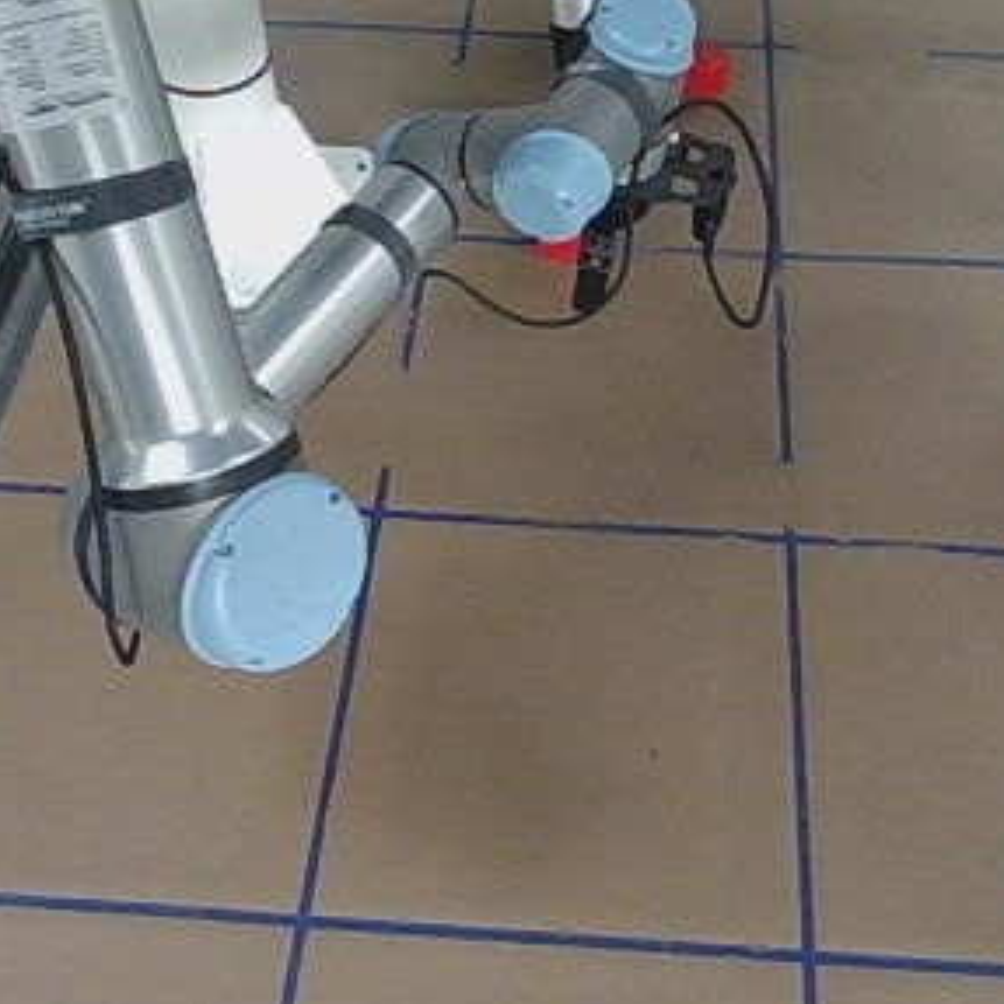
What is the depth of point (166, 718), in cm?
112.9
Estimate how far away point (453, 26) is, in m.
1.723
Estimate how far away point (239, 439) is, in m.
0.703
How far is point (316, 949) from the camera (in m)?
1.013
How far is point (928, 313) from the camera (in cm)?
141.6
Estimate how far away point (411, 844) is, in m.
1.059
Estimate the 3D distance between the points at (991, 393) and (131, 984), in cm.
99.8
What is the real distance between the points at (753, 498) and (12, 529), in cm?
71.8
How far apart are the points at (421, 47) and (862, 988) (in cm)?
129.2
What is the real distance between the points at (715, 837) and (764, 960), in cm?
10.6
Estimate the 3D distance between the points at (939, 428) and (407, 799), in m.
0.659
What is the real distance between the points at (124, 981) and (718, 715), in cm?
52.9
